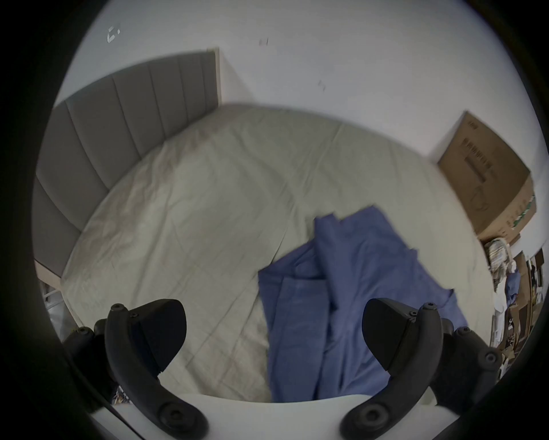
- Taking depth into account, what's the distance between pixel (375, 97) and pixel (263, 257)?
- 95.6 centimeters
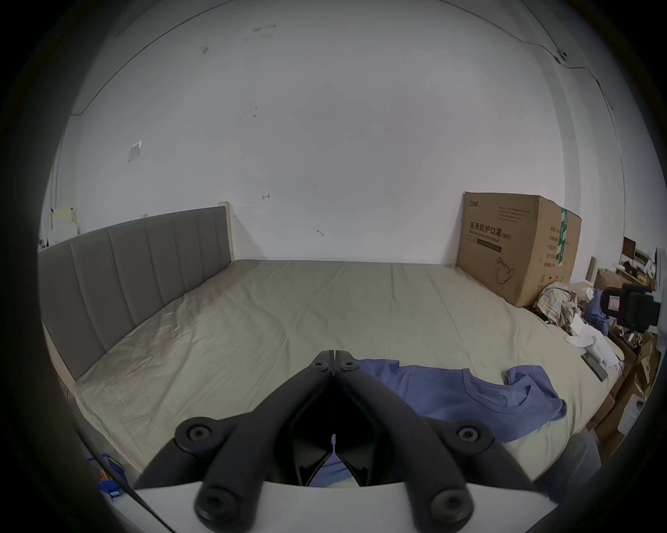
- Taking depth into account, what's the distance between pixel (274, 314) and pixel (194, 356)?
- 28.2 centimeters
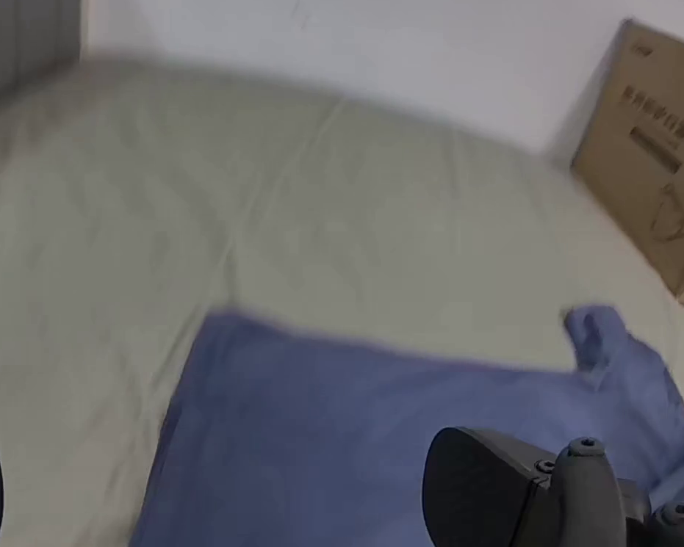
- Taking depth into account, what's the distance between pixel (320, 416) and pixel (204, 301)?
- 15.2 centimeters
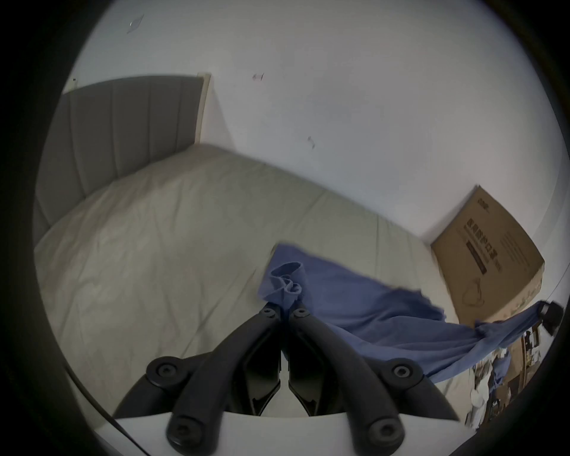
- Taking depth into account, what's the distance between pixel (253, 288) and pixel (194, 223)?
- 20.3 centimeters
